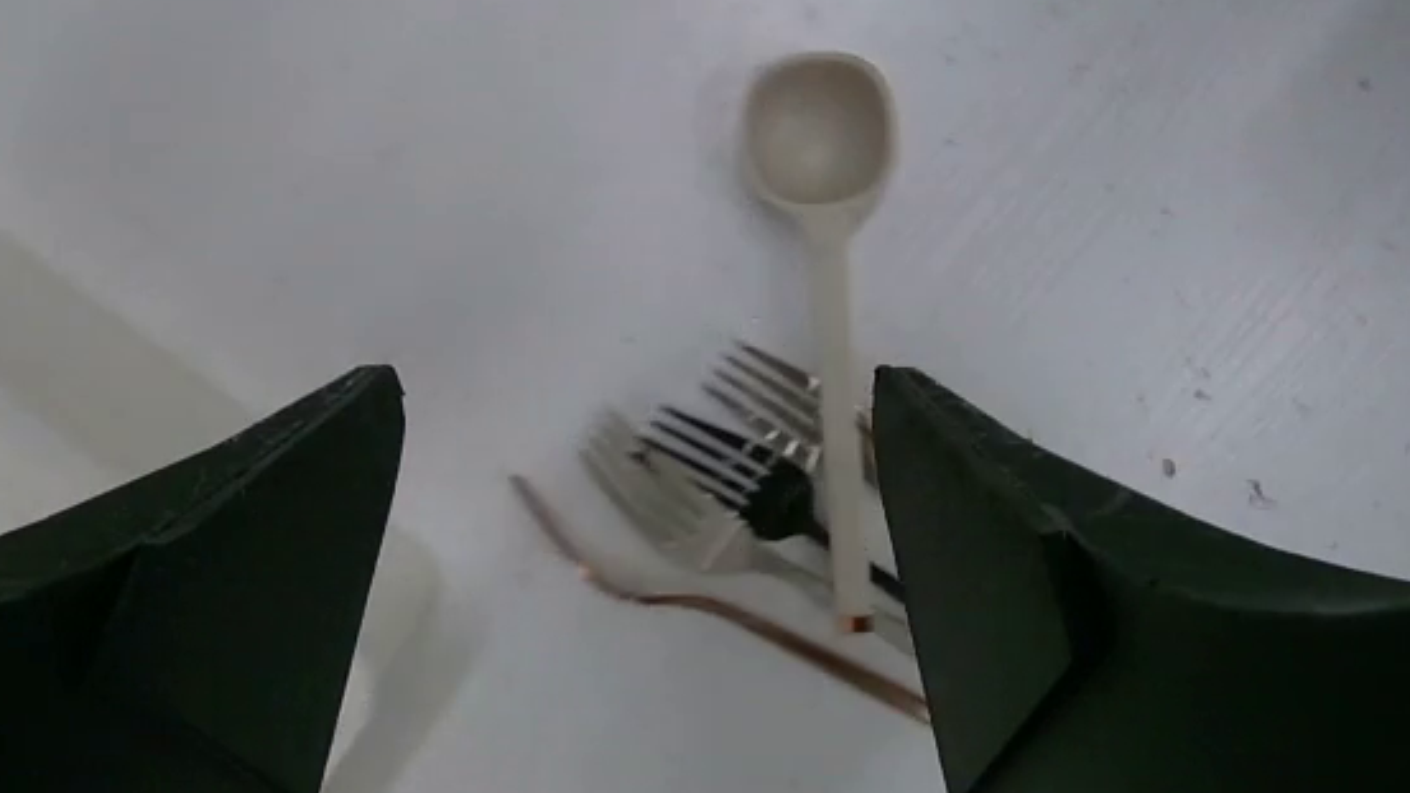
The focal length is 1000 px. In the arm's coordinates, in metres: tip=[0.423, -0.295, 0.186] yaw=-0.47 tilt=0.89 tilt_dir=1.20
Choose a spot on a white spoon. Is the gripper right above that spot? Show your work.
White spoon: pixel (822, 136)
Where the gripper would land: (718, 326)
Offset right in the image ≈ 0.033 m
Offset up in the image ≈ 0.057 m
Image right, in the arm's axes = (cos(yaw), sin(yaw)) = (cos(-0.47), sin(-0.47)) = (0.892, -0.453)
Image up, in the arm's axes = (-sin(yaw), cos(yaw)) = (0.453, 0.892)
Move = offset right × image right + offset up × image up = 0.033 × (0.892, -0.453) + 0.057 × (0.453, 0.892) = (0.055, 0.036) m
Goal = tip + move = (0.423, -0.295) + (0.055, 0.036) = (0.478, -0.259) m
Distance to move = √(0.055² + 0.036²) = 0.066 m
Lined up (within 0.02 m)? 0.066 ≥ 0.02, so no
